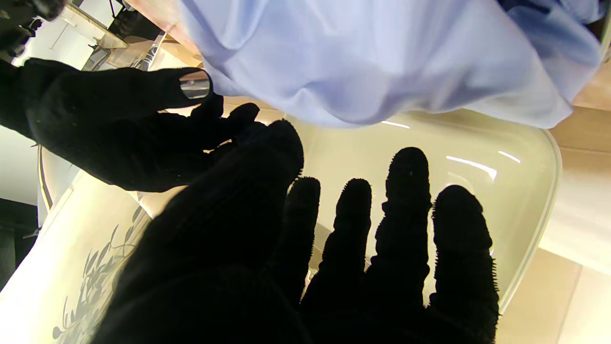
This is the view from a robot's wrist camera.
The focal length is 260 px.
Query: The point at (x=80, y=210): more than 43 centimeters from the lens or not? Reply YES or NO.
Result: YES
